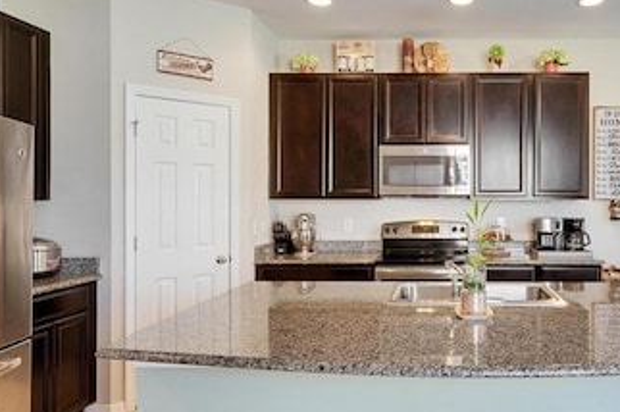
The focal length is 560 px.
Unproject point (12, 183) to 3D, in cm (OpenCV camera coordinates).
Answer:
(-124, -10, 274)

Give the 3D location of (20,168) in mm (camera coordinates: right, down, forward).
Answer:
(-1240, -173, 2795)

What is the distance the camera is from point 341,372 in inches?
62.3

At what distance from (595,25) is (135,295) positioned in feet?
12.5

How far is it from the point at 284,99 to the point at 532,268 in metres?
2.34

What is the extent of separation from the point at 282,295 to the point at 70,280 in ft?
4.86

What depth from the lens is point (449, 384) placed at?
184 centimetres

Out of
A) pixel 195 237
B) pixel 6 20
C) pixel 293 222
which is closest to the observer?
pixel 6 20

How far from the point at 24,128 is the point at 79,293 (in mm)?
1152

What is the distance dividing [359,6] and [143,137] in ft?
5.47

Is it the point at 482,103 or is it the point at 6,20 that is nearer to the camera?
the point at 6,20

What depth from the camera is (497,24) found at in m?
4.10

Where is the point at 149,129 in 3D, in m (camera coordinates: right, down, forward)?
(-0.98, -0.49, 3.83)

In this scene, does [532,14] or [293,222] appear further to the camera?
[293,222]

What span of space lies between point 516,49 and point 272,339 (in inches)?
145

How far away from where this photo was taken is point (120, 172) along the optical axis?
3.74 metres

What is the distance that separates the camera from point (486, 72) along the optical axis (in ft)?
14.5

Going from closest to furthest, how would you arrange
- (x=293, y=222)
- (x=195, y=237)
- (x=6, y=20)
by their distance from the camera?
(x=6, y=20)
(x=195, y=237)
(x=293, y=222)

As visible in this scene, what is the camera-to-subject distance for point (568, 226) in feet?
14.4

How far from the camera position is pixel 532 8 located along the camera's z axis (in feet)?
12.2

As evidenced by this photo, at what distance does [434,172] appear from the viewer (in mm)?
4332

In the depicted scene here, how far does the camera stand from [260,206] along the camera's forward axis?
4633 millimetres

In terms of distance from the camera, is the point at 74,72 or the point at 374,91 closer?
the point at 74,72
